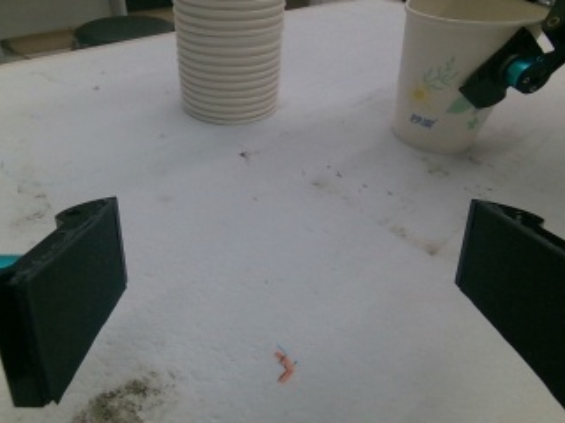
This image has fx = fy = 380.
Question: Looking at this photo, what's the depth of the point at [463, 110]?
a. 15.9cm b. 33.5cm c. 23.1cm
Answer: c

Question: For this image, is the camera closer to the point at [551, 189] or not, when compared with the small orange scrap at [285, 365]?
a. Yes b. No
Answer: b

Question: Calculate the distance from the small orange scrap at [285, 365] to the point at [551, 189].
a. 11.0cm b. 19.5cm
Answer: b

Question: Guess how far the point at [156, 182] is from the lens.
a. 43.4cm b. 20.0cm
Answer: b

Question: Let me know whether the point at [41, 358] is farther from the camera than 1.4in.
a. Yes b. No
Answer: a

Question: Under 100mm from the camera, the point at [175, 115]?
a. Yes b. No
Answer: b

